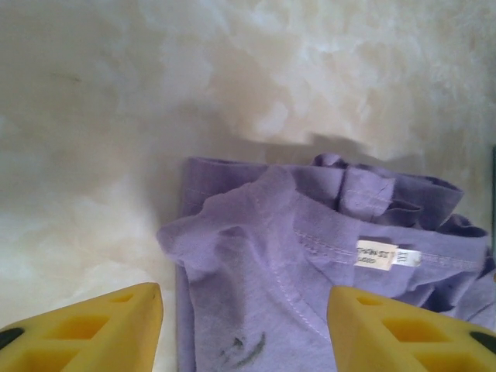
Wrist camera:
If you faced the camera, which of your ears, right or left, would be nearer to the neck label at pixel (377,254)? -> left
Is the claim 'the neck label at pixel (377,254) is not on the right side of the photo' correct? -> no
